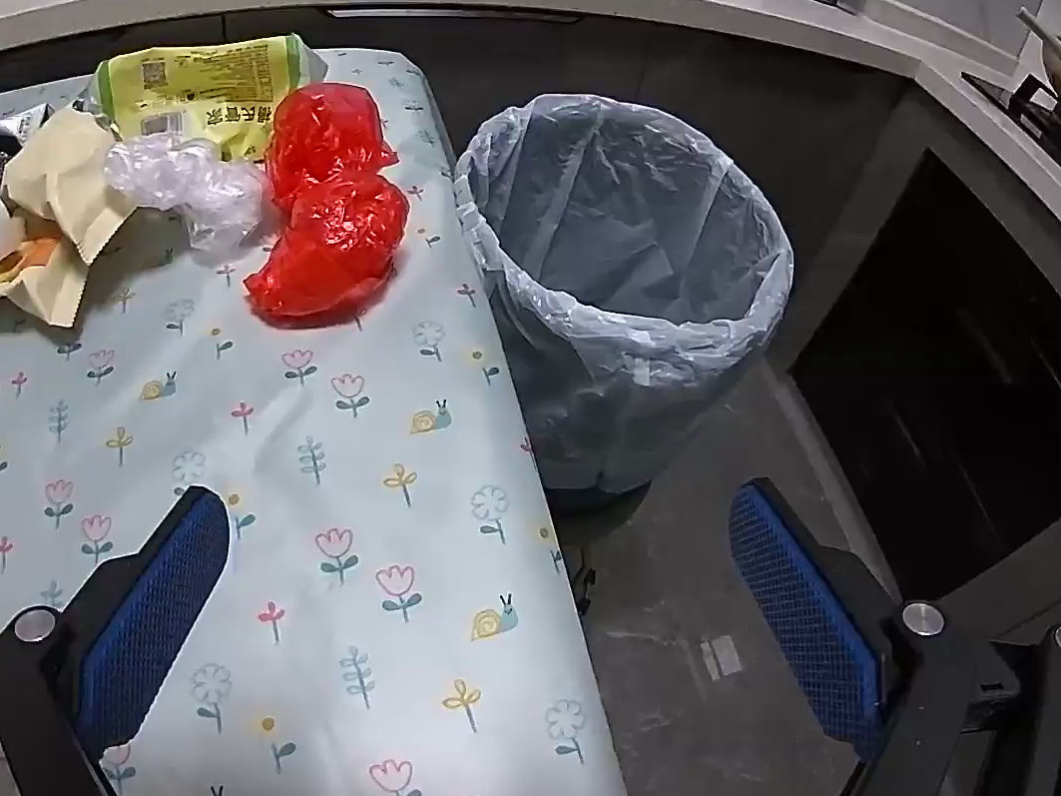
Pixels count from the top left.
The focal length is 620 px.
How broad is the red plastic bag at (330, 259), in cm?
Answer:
5.7 centimetres
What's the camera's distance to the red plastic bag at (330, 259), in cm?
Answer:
29.4 centimetres
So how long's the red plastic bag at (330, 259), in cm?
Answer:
8.6 centimetres
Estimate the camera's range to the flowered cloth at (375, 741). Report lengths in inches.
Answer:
7.3 inches
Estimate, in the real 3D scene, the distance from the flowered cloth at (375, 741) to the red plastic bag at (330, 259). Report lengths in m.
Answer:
0.215 metres
